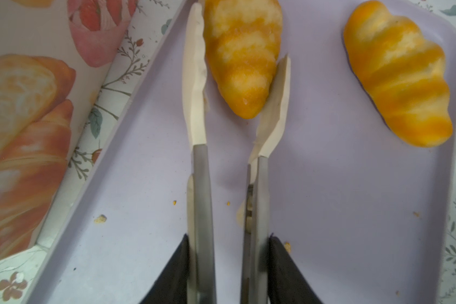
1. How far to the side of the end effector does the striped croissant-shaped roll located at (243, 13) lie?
Right: 1.0 cm
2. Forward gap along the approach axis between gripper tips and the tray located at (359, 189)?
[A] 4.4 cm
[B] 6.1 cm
[B] 6.1 cm
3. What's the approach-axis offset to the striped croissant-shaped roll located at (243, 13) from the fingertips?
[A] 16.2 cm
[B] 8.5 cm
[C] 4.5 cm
[B] 8.5 cm
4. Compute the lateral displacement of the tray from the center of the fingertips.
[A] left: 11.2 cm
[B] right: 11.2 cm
[B] right: 11.2 cm
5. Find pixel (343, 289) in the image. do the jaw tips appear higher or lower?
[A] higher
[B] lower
[A] higher
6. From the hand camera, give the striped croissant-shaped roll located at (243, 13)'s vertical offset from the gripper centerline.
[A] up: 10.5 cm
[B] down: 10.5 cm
[A] up: 10.5 cm
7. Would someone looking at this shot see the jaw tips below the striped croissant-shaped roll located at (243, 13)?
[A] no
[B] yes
[B] yes
